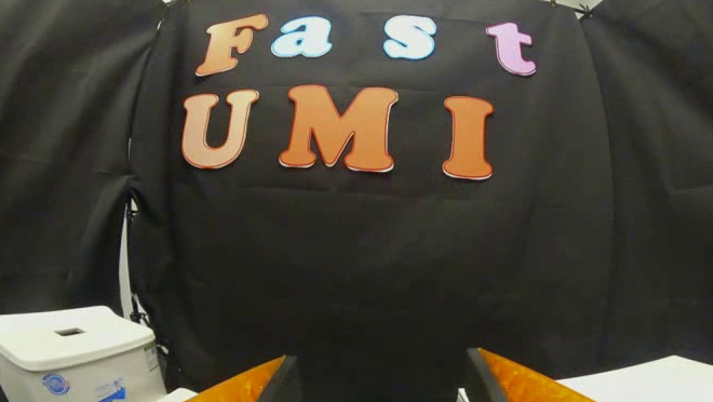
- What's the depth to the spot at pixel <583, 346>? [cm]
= 96.2
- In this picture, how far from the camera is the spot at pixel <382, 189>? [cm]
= 110.0
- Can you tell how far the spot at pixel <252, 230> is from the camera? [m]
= 1.143
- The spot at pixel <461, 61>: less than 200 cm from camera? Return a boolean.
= true
